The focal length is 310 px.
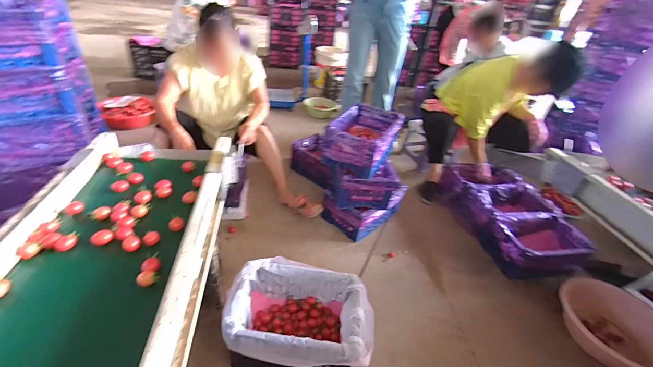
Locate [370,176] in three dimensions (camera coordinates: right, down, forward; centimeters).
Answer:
(18.4, -2.8, 131.8)

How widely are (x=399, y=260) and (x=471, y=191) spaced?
65.8 centimetres

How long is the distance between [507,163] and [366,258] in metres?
0.748

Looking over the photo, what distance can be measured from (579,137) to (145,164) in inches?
104.97

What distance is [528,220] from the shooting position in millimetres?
1462

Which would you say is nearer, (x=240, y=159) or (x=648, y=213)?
(x=648, y=213)

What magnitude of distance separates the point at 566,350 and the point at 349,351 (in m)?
1.009

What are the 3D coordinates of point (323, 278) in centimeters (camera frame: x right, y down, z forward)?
(-1.3, 31.5, 101.5)

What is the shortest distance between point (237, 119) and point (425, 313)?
1.309 metres

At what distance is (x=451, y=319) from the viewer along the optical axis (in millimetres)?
1161

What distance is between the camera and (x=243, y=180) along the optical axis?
154.5cm

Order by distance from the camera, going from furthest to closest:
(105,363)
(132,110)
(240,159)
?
1. (132,110)
2. (240,159)
3. (105,363)

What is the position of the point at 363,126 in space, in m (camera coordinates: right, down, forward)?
(0.183, -0.288, 1.556)

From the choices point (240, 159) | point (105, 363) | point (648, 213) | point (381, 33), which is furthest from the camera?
point (381, 33)

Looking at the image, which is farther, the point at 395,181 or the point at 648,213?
the point at 395,181

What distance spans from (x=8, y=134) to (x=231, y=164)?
792mm

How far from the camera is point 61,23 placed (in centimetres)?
148.2

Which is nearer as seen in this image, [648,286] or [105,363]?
[105,363]

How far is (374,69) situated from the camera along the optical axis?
6.789 ft

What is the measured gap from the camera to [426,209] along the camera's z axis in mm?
1837

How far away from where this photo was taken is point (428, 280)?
1305 mm

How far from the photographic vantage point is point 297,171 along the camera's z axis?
1.845m

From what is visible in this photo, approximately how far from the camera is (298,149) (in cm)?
186.9
